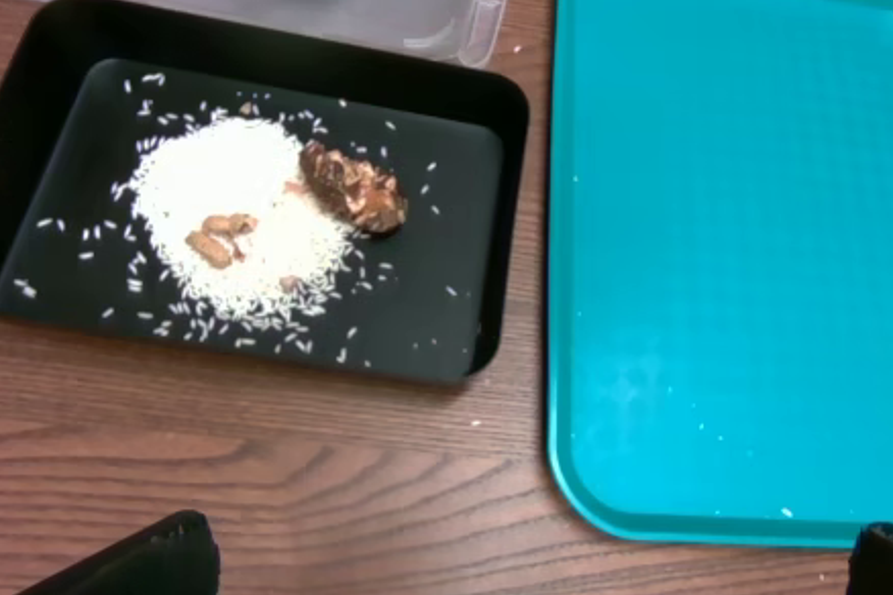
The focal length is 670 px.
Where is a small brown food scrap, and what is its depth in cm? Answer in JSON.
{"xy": [355, 188], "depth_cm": 36.3}
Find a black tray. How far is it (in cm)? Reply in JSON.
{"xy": [60, 131], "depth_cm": 36.6}
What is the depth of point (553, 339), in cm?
36.2
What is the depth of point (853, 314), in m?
0.416
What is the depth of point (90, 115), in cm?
37.2
